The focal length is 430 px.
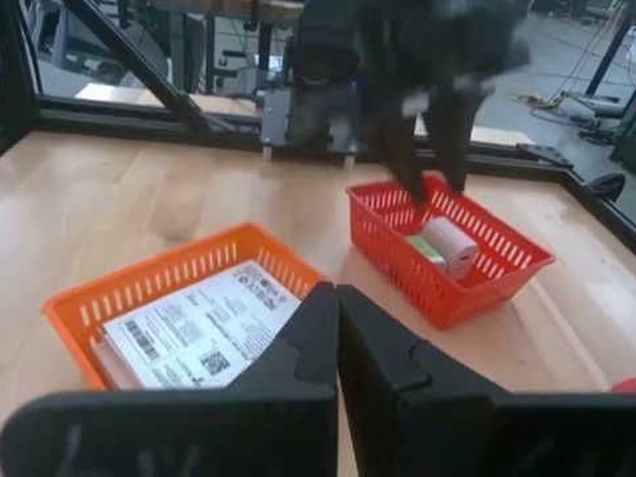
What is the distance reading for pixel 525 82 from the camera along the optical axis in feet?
13.283

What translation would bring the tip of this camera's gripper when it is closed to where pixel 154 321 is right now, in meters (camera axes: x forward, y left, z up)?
(0.158, 0.110, -0.034)

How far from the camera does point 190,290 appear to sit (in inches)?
11.53

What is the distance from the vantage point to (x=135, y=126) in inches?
20.81

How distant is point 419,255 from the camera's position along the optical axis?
1.130 feet

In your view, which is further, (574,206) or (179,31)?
(179,31)

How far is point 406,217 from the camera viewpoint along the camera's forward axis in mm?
456

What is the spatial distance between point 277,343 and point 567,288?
1.415 ft

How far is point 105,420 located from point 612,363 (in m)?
0.414

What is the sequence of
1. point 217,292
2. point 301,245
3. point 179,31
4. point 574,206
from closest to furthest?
point 217,292 < point 301,245 < point 574,206 < point 179,31

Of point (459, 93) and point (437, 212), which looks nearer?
point (459, 93)

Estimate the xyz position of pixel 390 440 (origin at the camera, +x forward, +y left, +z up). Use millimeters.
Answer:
(67, -11, -31)

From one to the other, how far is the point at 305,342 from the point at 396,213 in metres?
0.389

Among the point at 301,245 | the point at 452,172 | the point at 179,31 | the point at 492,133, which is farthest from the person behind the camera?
the point at 179,31

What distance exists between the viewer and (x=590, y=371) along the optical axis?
33.8 cm

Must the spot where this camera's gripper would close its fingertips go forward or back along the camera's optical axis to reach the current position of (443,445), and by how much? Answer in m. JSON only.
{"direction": "back", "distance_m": 0.058}

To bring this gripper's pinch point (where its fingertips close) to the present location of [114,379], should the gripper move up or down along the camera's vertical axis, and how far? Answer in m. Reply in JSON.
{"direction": "down", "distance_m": 0.060}

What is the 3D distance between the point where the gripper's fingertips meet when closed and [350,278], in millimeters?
276

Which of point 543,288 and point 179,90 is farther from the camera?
point 179,90

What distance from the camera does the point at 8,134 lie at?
0.488 meters

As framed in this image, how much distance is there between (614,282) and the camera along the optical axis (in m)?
0.443

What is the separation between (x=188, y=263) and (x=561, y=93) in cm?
440.4

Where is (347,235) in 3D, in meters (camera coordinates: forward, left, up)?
(0.438, -0.030, 0.004)

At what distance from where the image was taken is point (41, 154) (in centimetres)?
47.4

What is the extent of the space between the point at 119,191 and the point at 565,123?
4226mm

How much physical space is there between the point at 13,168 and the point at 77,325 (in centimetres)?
29.4

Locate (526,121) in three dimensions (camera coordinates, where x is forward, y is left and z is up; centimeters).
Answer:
(367.7, -176.2, 99.2)
